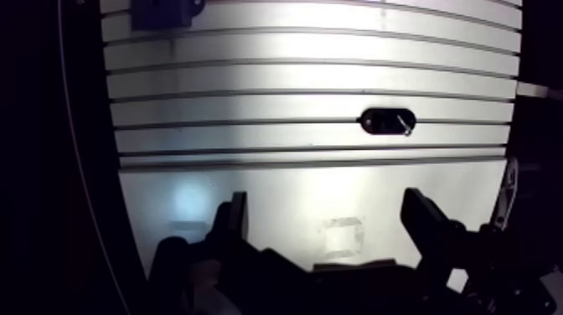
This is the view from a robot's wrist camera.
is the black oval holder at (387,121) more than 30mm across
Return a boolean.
True
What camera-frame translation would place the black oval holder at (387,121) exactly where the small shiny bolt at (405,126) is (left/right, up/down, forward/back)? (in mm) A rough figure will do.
31mm right, 8mm down, 7mm back
